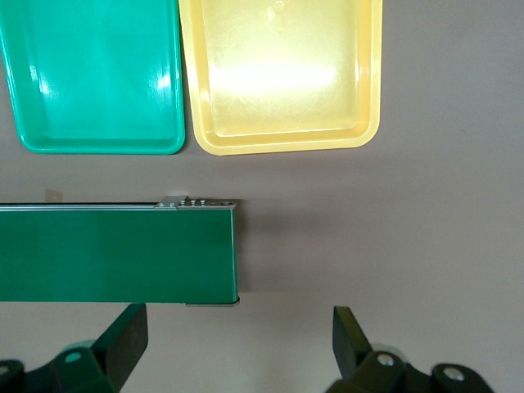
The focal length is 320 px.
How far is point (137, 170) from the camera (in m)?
0.503
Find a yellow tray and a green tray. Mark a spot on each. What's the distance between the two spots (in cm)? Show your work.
Yellow tray: at (284, 73), depth ~ 45.7 cm
Green tray: at (160, 253), depth ~ 46.1 cm
Gap across the image ~ 31.7 cm
Depth gap = 46.1 - 45.7 = 0.4 cm
Straight-line distance = sqrt(gap across the image**2 + depth gap**2) = sqrt(31.7**2 + 0.4**2) = 31.7 cm
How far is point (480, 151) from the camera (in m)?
0.478
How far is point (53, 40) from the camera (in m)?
0.456
